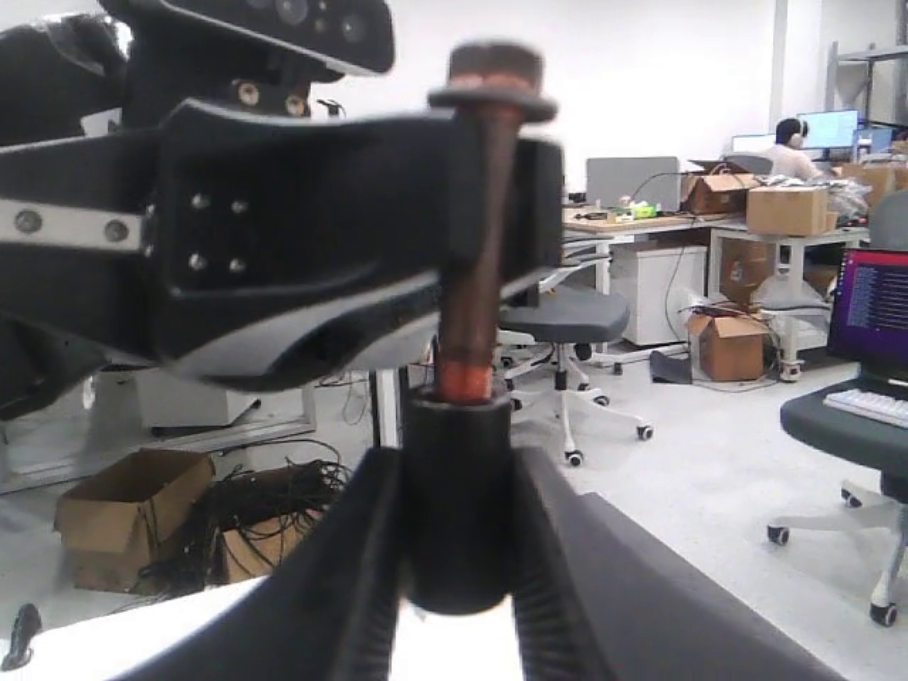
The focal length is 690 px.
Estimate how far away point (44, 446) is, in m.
2.75
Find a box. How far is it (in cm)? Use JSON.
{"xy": [121, 518], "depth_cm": 177.8}
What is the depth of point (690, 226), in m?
3.29
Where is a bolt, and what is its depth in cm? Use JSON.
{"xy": [30, 223], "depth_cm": 13.4}
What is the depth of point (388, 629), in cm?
10.1
